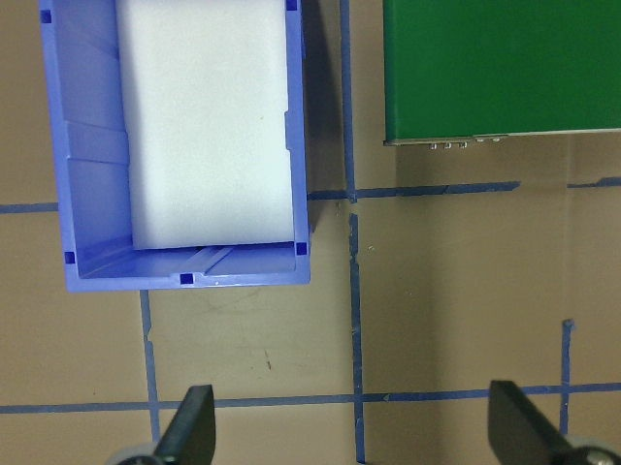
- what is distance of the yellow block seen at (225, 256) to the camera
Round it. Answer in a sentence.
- I can't tell, because I don't see any yellow block.
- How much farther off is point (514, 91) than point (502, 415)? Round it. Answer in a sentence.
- Taking point (502, 415) as the reference, point (514, 91) is farther away by 11 inches.
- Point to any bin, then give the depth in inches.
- (92, 144), 16 inches
